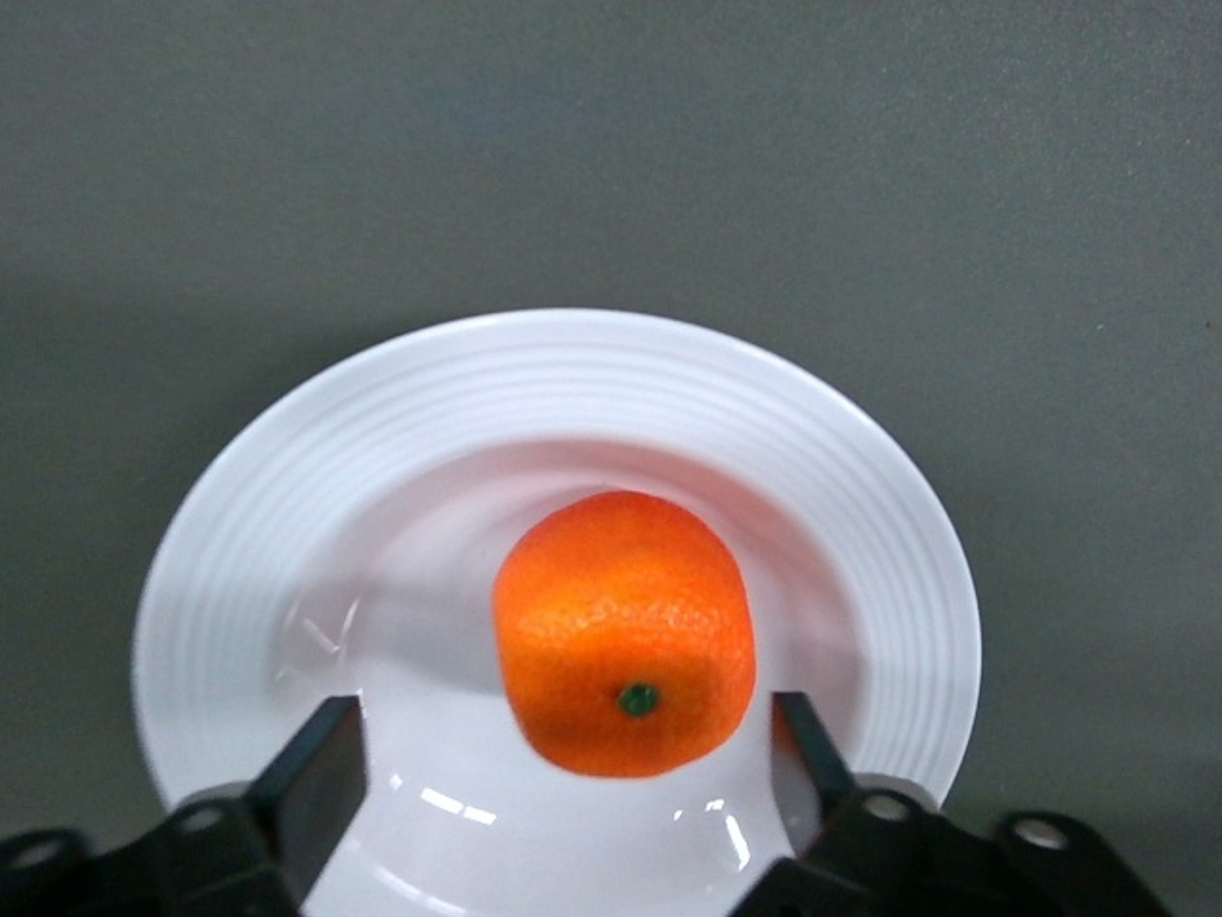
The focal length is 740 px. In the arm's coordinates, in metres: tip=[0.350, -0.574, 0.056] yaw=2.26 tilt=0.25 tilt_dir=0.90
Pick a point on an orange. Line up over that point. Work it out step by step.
Orange: pixel (625, 631)
Where the gripper would land: (570, 746)
Gap right in the picture ≈ 0.012 m
Gap up in the picture ≈ 0.027 m
Picture right, in the arm's axes = (cos(yaw), sin(yaw)) = (cos(2.26), sin(2.26)) = (-0.636, 0.772)
Picture up, in the arm's axes = (-sin(yaw), cos(yaw)) = (-0.772, -0.636)
Move = gap right · picture right + gap up · picture up = 0.012 · (-0.636, 0.772) + 0.027 · (-0.772, -0.636) = (-0.028, -0.008) m
Target = tip + move = (0.350, -0.574) + (-0.028, -0.008) = (0.322, -0.582) m
Length of the move = √((-0.028)² + (-0.008)²) = 0.029 m
Lined up before the move (within 0.02 m)? 0.029 ≥ 0.02, so no
